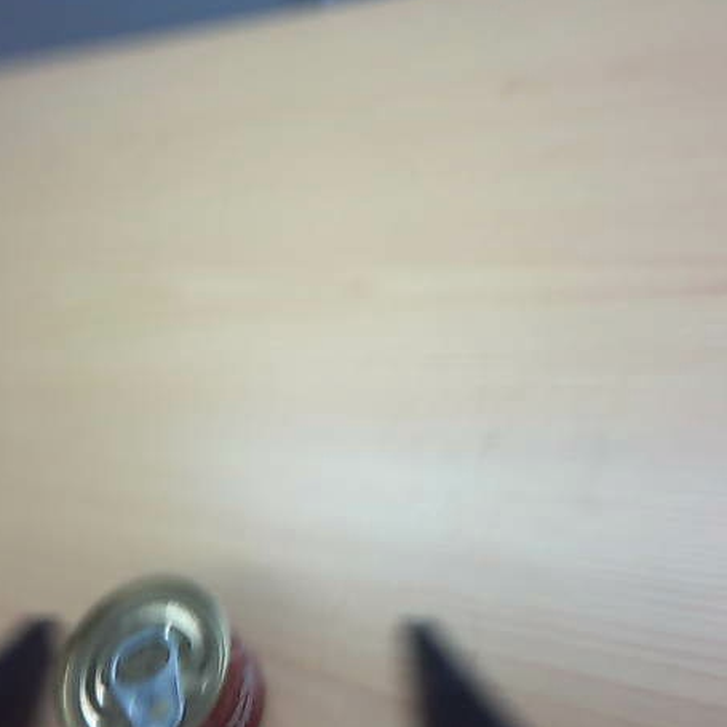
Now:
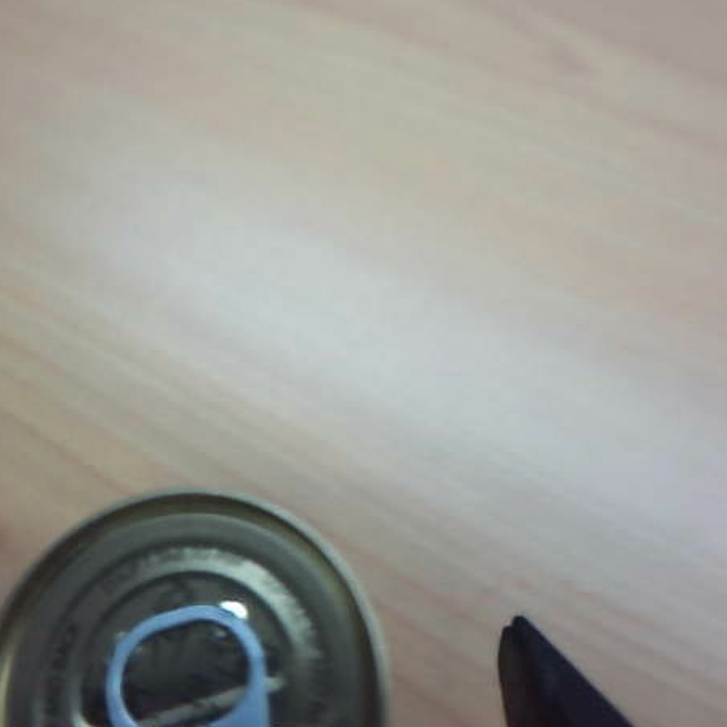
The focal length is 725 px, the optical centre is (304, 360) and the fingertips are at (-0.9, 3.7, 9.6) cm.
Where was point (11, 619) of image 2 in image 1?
[72, 642]
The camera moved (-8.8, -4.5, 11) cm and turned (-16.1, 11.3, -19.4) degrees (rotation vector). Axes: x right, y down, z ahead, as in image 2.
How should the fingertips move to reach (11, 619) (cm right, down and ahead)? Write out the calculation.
Same point in image 1: (72, 642)
Lens distortion: small
Without the rotation = (72, 642) rotated by (16.1, -11.3, 19.4) degrees = (-132, 325)
Disparity in y = 325 − 619 = -294 px
Pixels from centre = 325 − 360 = -35 px
Depth = (focal length × move down − pixels from centre × move ahead) / disparity = (725 × (-4.5) − (-35) × 11) / (-294) = (-3262.5 − (-385)) / (-294) = -2877.5 / (-294) = 9.8 cm
Right of the camera = (x − centre x) × depth / focal length = (11 − 304) × 9.8 / 725 = -4.0 cm
Down from the camera = (y − centre y) × depth / focal length = (619 − 360) × 9.8 / 725 = 3.5 cm
Offset = (right, down, depth) − fingertips = (-4.0, 3.5, 9.8) − (-0.9, 3.7, 9.6) = (-3.1, -0.2, 0.2) cm
Would the fingertips close on that exact spot? maybe
